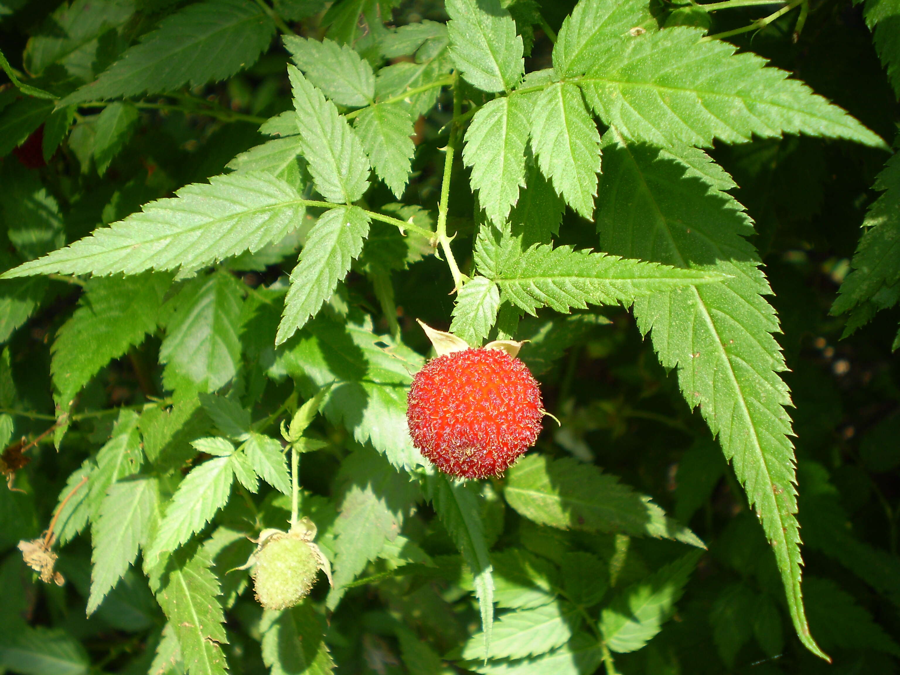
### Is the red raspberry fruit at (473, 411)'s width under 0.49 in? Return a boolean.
False

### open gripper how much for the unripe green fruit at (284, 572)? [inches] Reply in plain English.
About 0.4 in.

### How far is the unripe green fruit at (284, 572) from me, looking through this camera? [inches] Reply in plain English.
Somewhere near 5.6 in.

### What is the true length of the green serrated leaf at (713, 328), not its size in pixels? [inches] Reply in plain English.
That's around 3.5 in.

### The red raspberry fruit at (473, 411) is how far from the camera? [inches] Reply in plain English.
About 4.6 in from the camera.

